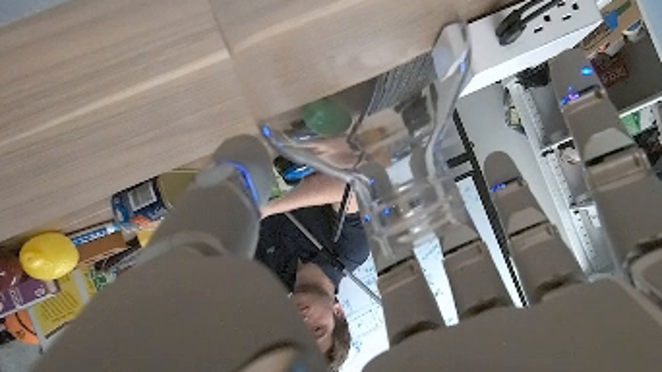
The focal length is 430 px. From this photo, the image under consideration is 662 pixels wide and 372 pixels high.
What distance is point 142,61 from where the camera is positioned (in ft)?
0.835

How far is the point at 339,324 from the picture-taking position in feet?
4.571

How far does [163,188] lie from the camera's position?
1.936ft

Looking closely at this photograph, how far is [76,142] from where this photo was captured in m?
0.319

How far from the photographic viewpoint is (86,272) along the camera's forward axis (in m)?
0.891

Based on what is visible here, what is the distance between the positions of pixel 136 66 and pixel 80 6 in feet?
0.190

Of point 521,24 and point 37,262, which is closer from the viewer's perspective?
point 521,24

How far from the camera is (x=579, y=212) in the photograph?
1956 mm

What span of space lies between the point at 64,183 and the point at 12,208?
48mm

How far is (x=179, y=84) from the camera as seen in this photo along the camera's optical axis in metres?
0.294

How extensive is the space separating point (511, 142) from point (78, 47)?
7.484ft

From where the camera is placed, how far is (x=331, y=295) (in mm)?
1403

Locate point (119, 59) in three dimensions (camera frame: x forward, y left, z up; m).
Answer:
(0.245, 0.107, 0.060)

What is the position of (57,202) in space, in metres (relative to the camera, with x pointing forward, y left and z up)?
(0.412, 0.230, -0.014)

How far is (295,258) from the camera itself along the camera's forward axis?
1.447 m

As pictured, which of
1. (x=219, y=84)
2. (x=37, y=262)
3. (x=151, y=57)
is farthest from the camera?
(x=37, y=262)

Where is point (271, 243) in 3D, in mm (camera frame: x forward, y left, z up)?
(1461, 182, -175)

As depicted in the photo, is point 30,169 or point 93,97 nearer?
point 93,97

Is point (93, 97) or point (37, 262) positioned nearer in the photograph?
point (93, 97)

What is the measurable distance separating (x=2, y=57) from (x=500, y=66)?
0.346 meters

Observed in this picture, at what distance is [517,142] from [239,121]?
6.973 ft

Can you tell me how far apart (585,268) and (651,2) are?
1.212 meters

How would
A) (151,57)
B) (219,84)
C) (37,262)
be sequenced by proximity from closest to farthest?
(151,57), (219,84), (37,262)
